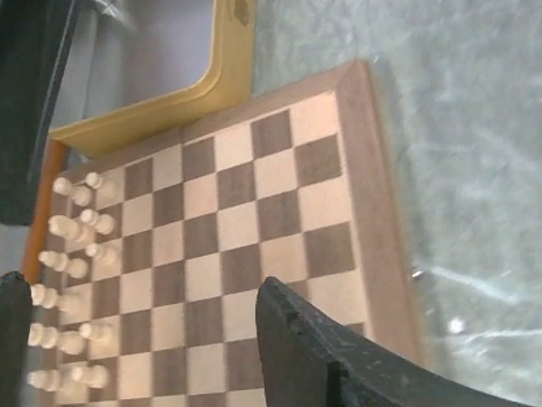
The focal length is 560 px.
What's the range from the camera to the spot at pixel (89, 95)?
Answer: The camera is 0.543 metres from the spot at pixel (89, 95).
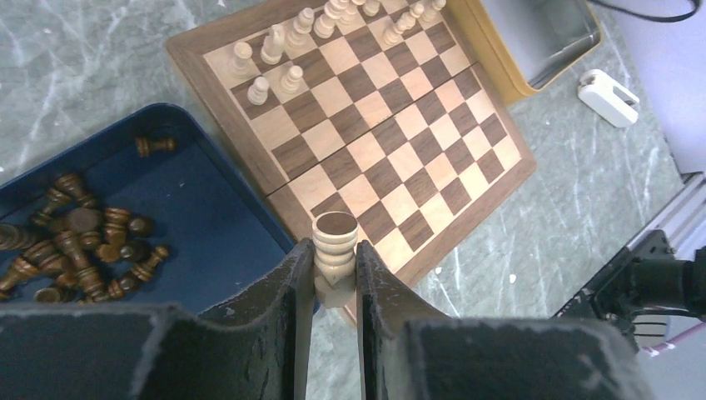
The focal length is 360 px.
What's the range from the camera to the spot at pixel (514, 295)?
Answer: The camera is 0.419 metres from the spot at pixel (514, 295).
